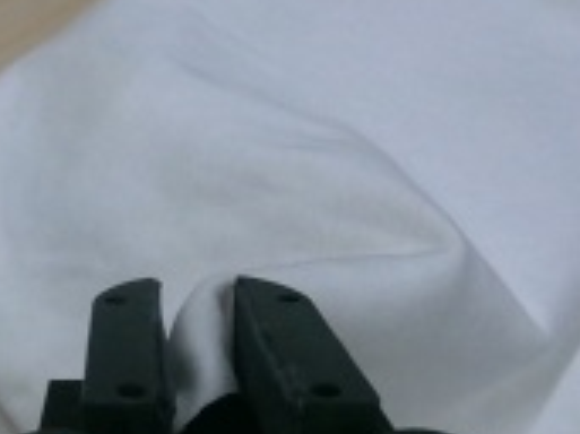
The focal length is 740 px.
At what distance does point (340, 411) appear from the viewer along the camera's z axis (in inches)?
2.95

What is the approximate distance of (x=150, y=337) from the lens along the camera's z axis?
88 mm

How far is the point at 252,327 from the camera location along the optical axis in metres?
0.092

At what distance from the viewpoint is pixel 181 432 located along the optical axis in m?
0.090

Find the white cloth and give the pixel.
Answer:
[300,137]

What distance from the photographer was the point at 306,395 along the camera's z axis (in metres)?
0.075
